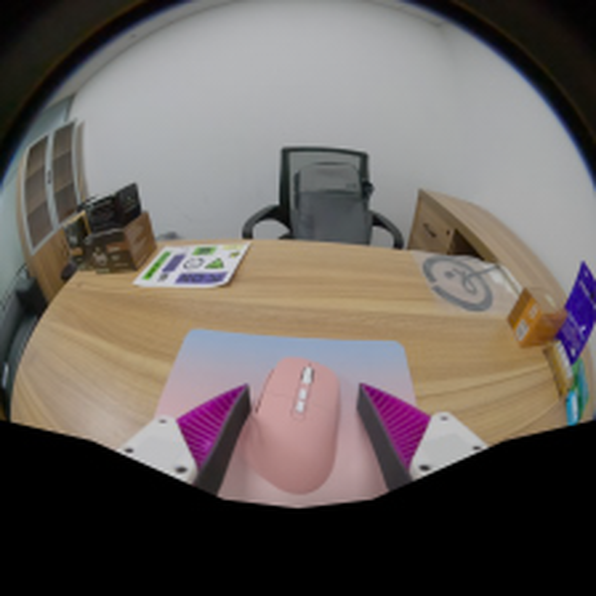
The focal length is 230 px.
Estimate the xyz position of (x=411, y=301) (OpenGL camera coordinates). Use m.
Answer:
(0.166, -0.007, -0.316)

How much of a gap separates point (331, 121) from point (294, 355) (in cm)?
145.8

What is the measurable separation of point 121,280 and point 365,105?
153.2 centimetres

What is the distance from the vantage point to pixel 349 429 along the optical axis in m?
0.180

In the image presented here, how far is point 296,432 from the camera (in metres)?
0.148

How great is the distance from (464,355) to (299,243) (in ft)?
1.156

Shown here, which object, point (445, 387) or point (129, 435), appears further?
point (445, 387)

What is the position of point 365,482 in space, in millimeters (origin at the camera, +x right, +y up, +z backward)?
(55, -153, -138)

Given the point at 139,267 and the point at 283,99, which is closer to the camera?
the point at 139,267

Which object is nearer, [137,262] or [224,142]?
[137,262]

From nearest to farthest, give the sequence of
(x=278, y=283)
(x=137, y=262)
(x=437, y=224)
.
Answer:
(x=278, y=283), (x=137, y=262), (x=437, y=224)

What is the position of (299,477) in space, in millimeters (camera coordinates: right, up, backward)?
(1, -137, -136)

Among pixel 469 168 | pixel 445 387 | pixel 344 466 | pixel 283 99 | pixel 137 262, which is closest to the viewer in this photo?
pixel 344 466

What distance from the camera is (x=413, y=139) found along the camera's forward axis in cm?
110.6

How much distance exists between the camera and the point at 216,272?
37.0 cm

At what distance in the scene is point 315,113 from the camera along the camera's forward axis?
108.9cm

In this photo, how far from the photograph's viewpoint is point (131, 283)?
355mm

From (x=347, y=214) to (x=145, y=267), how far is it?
78.3cm

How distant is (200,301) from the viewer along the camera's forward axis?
317 millimetres

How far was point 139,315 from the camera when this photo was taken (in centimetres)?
29.2

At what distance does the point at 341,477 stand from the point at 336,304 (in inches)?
8.59

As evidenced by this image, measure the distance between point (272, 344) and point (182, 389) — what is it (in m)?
0.113

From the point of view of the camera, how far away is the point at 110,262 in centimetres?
36.5
